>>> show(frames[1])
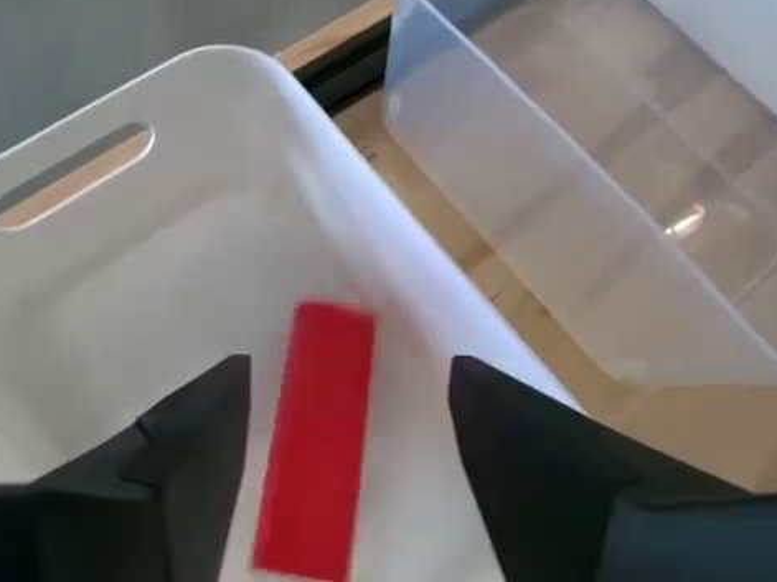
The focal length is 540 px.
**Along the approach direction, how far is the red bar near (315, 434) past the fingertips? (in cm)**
6.1

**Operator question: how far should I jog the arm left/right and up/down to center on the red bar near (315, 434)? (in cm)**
left: 0.8, down: 5.5

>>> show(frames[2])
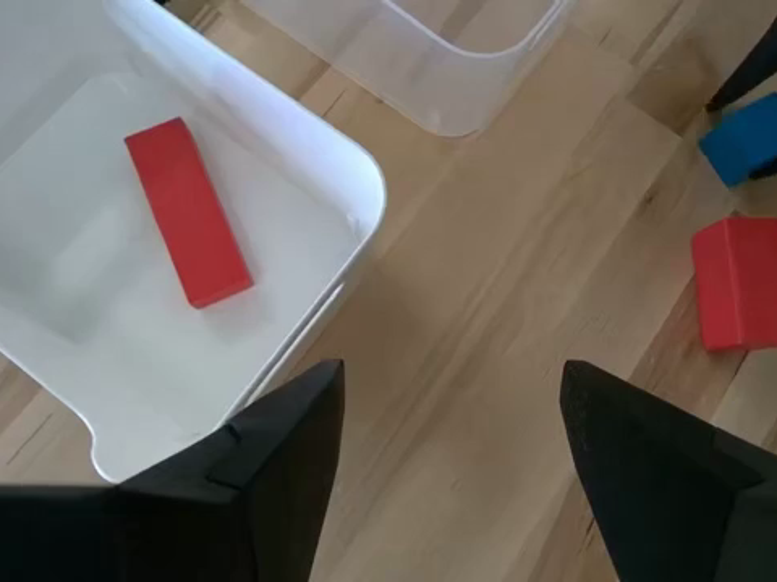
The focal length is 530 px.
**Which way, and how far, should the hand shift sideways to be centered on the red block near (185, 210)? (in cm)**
left: 11.9

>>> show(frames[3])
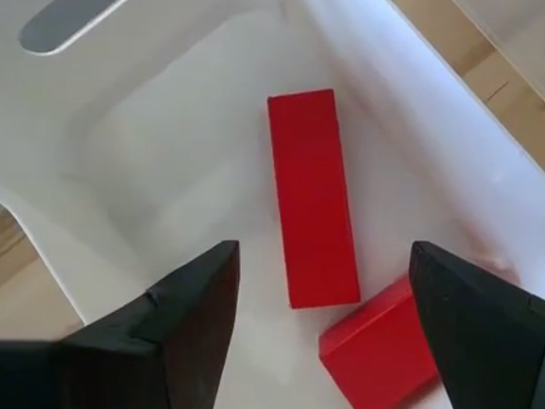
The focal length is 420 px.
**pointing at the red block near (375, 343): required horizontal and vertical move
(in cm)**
right: 2.0, down: 5.3

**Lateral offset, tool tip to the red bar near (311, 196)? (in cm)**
left: 0.3

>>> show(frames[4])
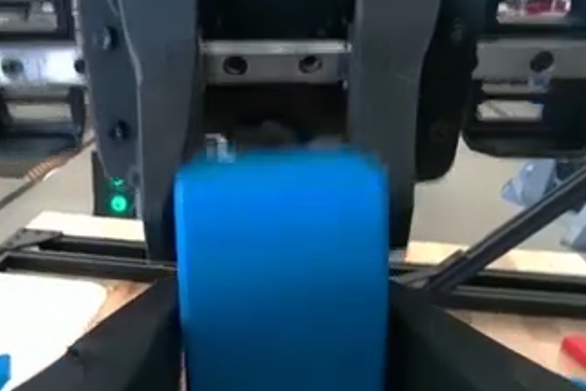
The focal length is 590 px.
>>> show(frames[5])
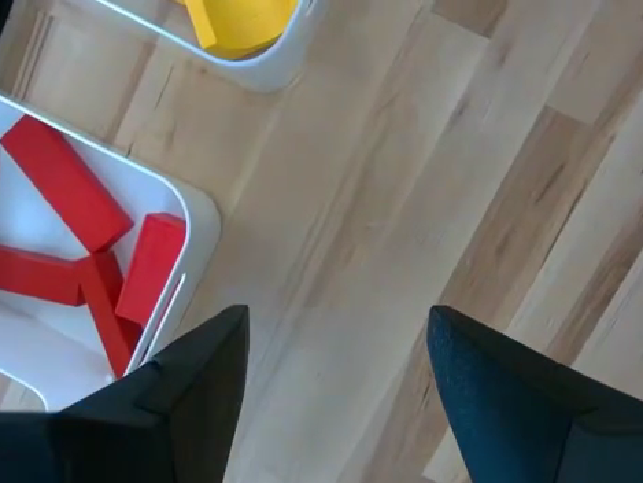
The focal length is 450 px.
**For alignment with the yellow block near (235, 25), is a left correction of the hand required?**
Yes

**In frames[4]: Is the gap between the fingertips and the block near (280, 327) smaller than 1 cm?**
No

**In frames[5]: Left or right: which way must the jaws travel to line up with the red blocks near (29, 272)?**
left

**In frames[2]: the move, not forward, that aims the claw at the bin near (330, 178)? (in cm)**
left: 4.7, up: 2.5

